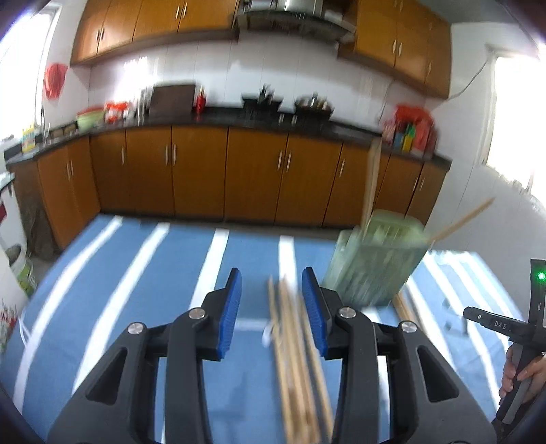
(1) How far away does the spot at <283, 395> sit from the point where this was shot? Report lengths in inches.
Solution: It's roughly 6.9 inches from the lens.
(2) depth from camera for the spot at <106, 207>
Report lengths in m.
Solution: It's about 1.361 meters away.
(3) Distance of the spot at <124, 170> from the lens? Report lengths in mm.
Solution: Its depth is about 1224 millimeters.
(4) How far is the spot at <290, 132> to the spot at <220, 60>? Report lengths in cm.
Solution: My estimate is 98.5 centimeters.
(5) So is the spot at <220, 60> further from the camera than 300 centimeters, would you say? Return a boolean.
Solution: False
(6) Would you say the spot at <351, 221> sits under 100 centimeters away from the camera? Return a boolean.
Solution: False
